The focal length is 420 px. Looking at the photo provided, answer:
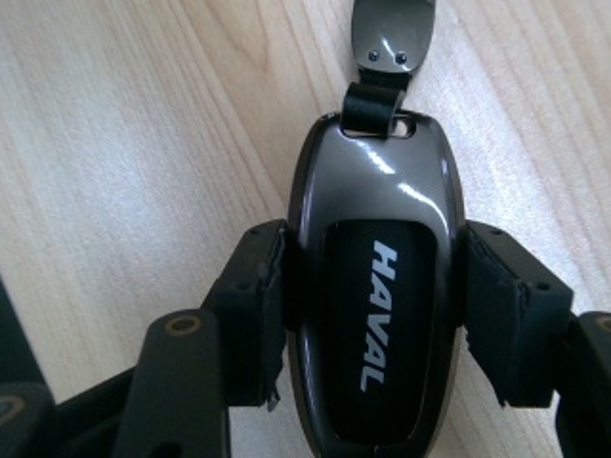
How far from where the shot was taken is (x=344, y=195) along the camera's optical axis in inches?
3.27

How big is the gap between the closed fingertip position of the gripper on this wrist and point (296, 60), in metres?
0.057

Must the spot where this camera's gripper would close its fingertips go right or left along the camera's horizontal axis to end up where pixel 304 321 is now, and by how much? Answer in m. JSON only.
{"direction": "left", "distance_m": 0.018}

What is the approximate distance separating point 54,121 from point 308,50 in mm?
77

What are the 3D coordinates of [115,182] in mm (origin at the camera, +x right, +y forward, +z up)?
(-55, 125, 14)

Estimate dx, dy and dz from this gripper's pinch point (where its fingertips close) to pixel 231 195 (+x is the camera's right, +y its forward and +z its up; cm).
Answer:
(-3.8, 0.9, 1.6)

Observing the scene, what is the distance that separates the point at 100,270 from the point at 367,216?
0.086 metres

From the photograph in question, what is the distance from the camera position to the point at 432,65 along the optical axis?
0.363ft

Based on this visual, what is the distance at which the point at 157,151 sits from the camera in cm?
12.3

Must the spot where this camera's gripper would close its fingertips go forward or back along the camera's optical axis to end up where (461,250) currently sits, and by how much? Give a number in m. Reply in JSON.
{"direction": "back", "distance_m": 0.027}

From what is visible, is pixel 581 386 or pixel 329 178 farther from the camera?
pixel 329 178

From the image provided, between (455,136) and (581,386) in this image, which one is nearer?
(581,386)

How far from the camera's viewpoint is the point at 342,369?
0.287 ft

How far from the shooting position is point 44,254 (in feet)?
0.423

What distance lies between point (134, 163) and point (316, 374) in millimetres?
80

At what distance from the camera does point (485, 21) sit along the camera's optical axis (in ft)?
0.354

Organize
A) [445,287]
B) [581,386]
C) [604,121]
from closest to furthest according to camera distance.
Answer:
[581,386], [445,287], [604,121]

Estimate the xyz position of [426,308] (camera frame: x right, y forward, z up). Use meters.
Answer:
(0.025, 0.084, -0.016)

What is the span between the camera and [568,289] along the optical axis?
65 millimetres

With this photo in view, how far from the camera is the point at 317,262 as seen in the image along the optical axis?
0.085m

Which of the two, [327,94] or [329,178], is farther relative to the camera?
[327,94]

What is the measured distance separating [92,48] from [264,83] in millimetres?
52

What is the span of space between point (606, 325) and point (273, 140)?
0.292 ft

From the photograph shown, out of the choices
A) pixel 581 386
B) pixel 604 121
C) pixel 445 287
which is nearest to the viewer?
pixel 581 386

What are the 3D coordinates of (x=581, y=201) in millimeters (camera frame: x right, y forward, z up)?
(74, 106, 7)

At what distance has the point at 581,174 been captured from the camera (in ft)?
0.347
